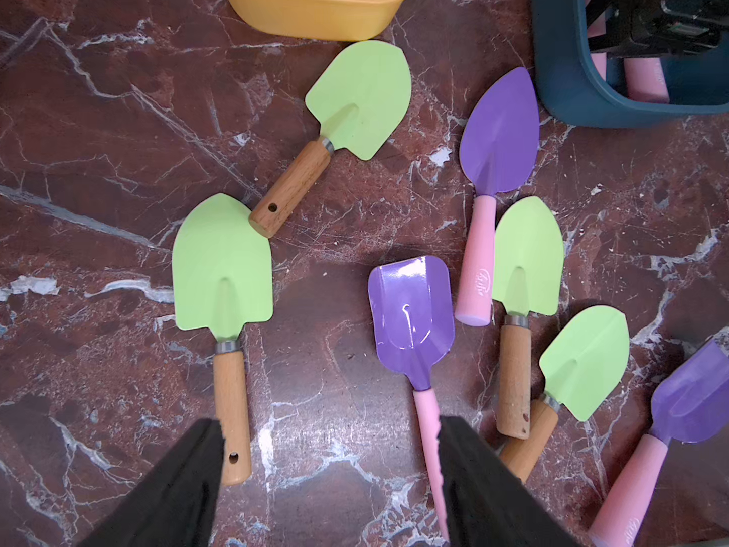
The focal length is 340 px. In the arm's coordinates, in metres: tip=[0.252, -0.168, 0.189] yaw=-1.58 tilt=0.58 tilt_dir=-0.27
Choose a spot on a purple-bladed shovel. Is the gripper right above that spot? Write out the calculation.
Purple-bladed shovel: at (502, 131)
Going straight down, the gripper lands at: (291, 330)
Offset right in the picture ≈ 0.186 m
Offset up in the picture ≈ 0.162 m
Picture right, in the arm's axes = (cos(yaw), sin(yaw)) = (cos(-1.58), sin(-1.58)) = (-0.009, -1.000)
Picture up, in the arm's axes = (-sin(yaw), cos(yaw)) = (1.000, -0.009)
Move = offset right · picture right + offset up · picture up = 0.186 · (-0.009, -1.000) + 0.162 · (1.000, -0.009) = (0.160, -0.187) m
New position = tip + move = (0.252, -0.168) + (0.160, -0.187) = (0.412, -0.355) m
Length of the move = √(0.160² + (-0.187)²) = 0.246 m
Lined up (within 0.02 m)? 0.246 ≥ 0.02, so no
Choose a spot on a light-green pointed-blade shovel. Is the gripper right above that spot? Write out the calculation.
Light-green pointed-blade shovel: at (221, 252)
Going straight down, the gripper lands at: (291, 330)
Offset right in the picture ≈ -0.056 m
Offset up in the picture ≈ 0.058 m
Picture right, in the arm's axes = (cos(yaw), sin(yaw)) = (cos(-1.58), sin(-1.58)) = (-0.009, -1.000)
Picture up, in the arm's axes = (-sin(yaw), cos(yaw)) = (1.000, -0.009)
Move = offset right · picture right + offset up · picture up = -0.056 · (-0.009, -1.000) + 0.058 · (1.000, -0.009) = (0.059, 0.055) m
New position = tip + move = (0.252, -0.168) + (0.059, 0.055) = (0.311, -0.113) m
Length of the move = √(0.059² + 0.055²) = 0.081 m
Lined up (within 0.02 m)? 0.081 ≥ 0.02, so no
